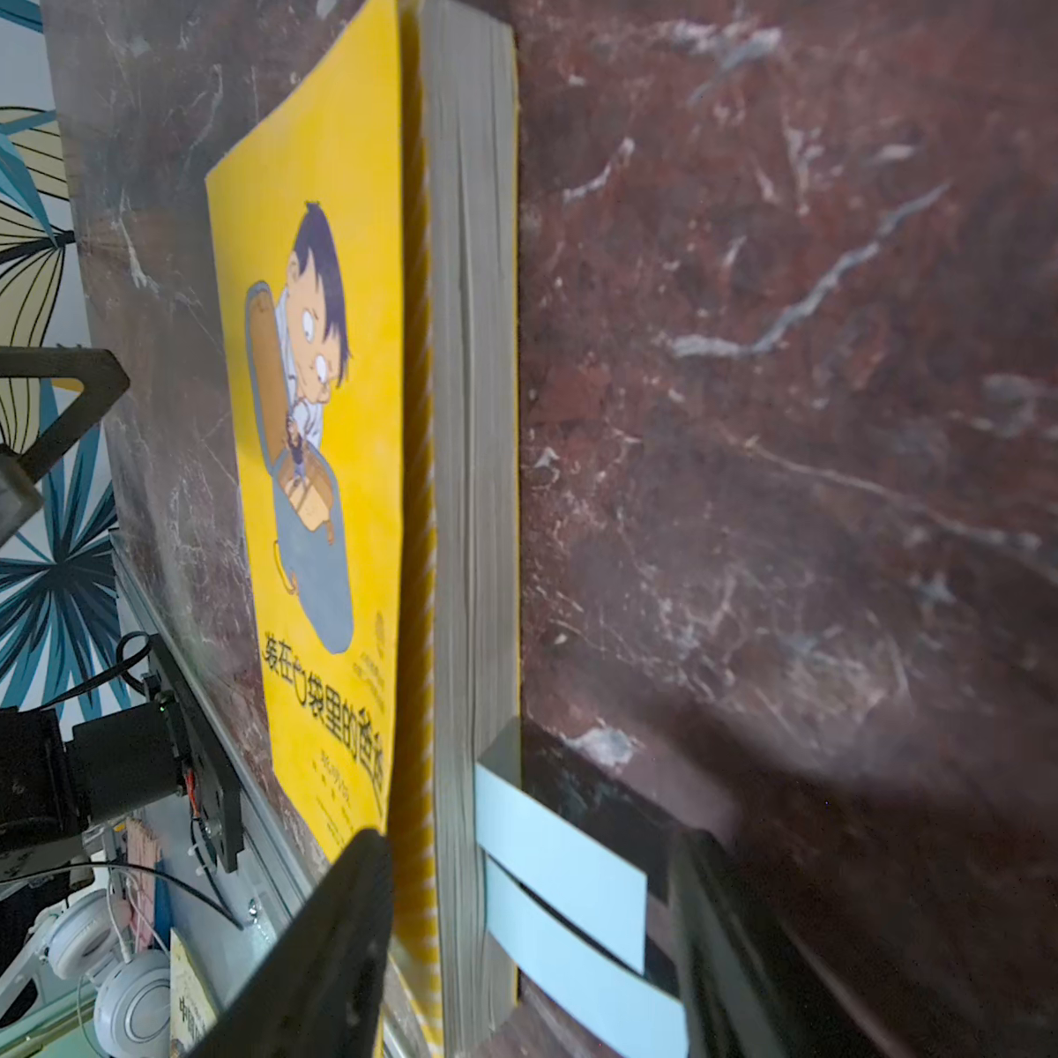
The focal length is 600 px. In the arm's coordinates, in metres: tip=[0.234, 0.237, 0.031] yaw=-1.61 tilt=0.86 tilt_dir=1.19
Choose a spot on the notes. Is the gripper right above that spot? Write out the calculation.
Notes: at (562, 862)
Going straight down, the gripper lands at: (636, 785)
Gap right in the picture ≈ -0.009 m
Gap up in the picture ≈ -0.016 m
Picture right, in the arm's axes = (cos(yaw), sin(yaw)) = (cos(-1.61), sin(-1.61)) = (-0.039, -0.999)
Picture up, in the arm's axes = (-sin(yaw), cos(yaw)) = (0.999, -0.039)
Move = gap right · picture right + gap up · picture up = -0.009 · (-0.039, -0.999) + (-0.016) · (0.999, -0.039) = (-0.016, 0.010) m
Goal = tip + move = (0.234, 0.237) + (-0.016, 0.010) = (0.218, 0.247) m
Distance to move = √((-0.016)² + 0.010²) = 0.019 m
Lined up (within 0.02 m)? 0.019 < 0.02, so yes
